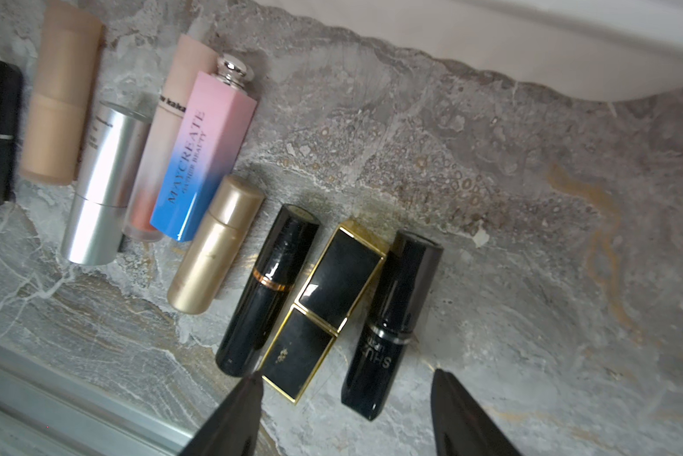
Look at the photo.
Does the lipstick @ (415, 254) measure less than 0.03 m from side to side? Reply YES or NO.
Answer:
YES
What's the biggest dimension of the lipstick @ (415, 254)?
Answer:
Around 0.08 m
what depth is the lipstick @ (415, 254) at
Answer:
Around 0.12 m
